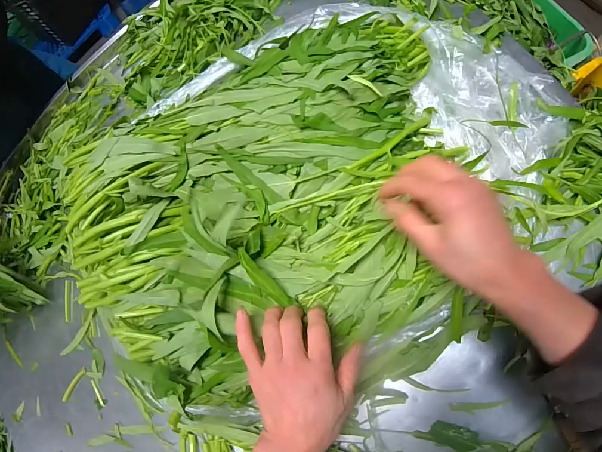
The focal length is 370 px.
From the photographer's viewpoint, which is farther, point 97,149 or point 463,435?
point 97,149

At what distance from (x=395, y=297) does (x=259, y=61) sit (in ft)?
1.16

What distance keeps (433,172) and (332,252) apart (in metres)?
0.15

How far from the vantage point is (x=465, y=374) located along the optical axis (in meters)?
0.40

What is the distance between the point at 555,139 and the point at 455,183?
0.27m

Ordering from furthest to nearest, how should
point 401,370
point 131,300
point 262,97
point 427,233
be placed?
1. point 262,97
2. point 401,370
3. point 131,300
4. point 427,233

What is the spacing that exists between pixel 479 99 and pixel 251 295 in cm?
37.2

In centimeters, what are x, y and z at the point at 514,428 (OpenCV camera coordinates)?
(26.8, 27.1, 37.0)

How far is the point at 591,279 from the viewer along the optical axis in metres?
0.38

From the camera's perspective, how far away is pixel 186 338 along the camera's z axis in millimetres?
340

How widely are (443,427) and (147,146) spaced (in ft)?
1.61

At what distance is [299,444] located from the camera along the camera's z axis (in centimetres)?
27.7

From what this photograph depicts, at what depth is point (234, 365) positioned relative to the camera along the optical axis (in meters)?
0.36

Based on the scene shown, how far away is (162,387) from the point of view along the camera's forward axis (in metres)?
0.33

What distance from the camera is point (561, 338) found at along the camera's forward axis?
22.2 cm

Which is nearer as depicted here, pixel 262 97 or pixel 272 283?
pixel 272 283

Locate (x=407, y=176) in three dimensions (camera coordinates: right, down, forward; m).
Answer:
(0.086, -0.041, 0.289)

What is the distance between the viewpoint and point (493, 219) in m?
0.25

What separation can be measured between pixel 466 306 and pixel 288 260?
0.21m

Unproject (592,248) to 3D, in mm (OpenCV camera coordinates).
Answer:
(396, 29, 389)

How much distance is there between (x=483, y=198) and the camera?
25.1 centimetres

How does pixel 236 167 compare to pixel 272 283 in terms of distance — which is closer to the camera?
pixel 272 283

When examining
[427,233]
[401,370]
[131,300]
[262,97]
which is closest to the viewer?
[427,233]
